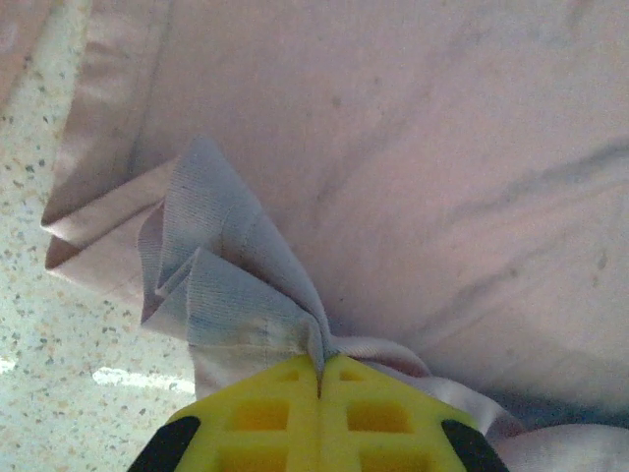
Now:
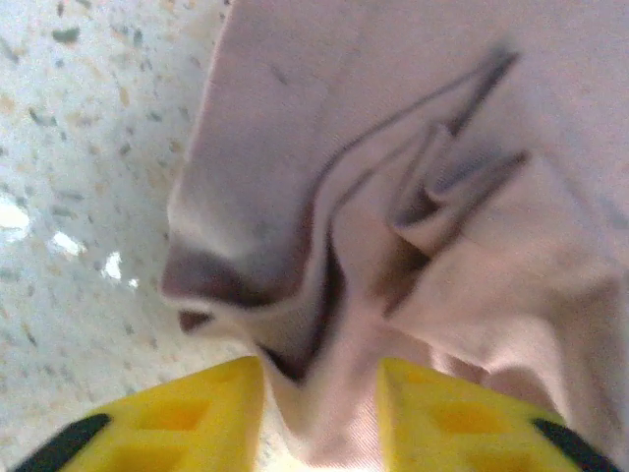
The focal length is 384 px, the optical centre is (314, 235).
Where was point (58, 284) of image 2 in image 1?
out of view
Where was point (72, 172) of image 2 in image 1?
out of view
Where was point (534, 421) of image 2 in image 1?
on the gripper
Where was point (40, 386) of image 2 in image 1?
out of view
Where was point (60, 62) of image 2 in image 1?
out of view
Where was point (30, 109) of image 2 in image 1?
out of view
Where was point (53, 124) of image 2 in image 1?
out of view
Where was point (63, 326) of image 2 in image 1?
out of view
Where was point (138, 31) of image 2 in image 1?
out of view
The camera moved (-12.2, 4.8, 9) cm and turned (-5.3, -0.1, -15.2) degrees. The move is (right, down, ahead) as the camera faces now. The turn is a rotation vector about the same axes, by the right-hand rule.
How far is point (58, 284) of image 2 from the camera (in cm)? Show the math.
Same point in image 1: out of view, so can't triangulate
Depth by eye ≈ 8.5 cm
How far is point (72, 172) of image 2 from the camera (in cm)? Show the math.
Same point in image 1: out of view, so can't triangulate
Depth by eye ≈ 7.6 cm
